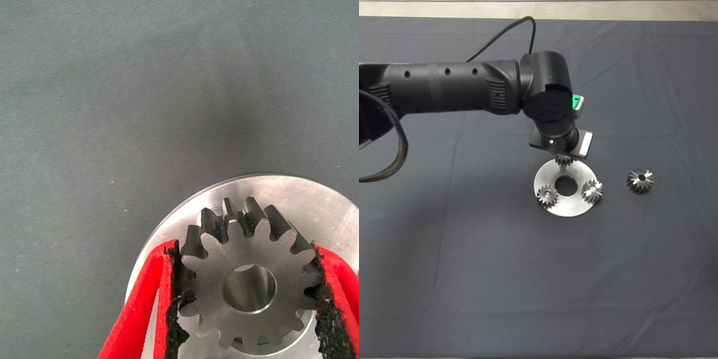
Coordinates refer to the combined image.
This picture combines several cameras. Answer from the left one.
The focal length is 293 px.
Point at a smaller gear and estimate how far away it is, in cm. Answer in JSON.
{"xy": [249, 288], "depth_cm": 9.1}
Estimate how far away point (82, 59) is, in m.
0.127
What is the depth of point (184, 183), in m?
0.143
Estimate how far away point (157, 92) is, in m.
0.135
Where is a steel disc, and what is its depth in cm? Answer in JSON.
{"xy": [323, 206], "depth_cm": 15.0}
